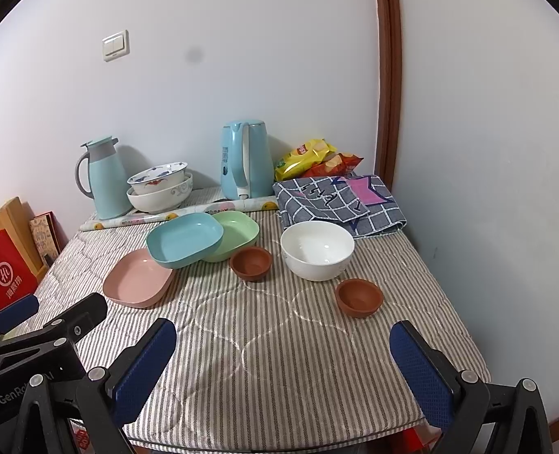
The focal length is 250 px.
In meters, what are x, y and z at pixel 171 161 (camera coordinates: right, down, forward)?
(-0.336, -0.210, 0.713)

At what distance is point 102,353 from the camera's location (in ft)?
0.918

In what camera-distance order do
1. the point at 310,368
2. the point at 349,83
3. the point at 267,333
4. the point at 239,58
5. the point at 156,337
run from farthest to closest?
1. the point at 349,83
2. the point at 239,58
3. the point at 267,333
4. the point at 310,368
5. the point at 156,337

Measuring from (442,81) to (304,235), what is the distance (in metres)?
0.489

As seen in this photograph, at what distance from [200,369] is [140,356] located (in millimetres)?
250

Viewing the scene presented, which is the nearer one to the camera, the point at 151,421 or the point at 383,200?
the point at 151,421

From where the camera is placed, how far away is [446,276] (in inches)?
20.02

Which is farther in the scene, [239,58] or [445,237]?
[239,58]

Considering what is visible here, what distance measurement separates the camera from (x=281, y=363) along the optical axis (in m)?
0.286

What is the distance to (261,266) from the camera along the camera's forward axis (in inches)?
17.15

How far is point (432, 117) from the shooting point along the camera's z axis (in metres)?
0.496

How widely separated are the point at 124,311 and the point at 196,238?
196 mm

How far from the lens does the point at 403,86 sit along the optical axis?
585mm

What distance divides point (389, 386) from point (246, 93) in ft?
2.427

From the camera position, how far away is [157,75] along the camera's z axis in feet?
1.878

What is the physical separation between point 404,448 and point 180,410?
0.322 meters

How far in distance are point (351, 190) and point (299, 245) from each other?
211 mm

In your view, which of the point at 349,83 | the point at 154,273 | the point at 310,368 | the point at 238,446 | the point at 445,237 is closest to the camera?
the point at 238,446

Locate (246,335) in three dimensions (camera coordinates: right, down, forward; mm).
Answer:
(-47, 150, 323)

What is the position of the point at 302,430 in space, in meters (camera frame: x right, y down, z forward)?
(0.025, 0.225, 0.210)

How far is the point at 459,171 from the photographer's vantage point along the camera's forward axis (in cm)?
43.6

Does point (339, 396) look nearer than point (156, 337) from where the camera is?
No

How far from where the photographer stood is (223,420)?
0.725ft
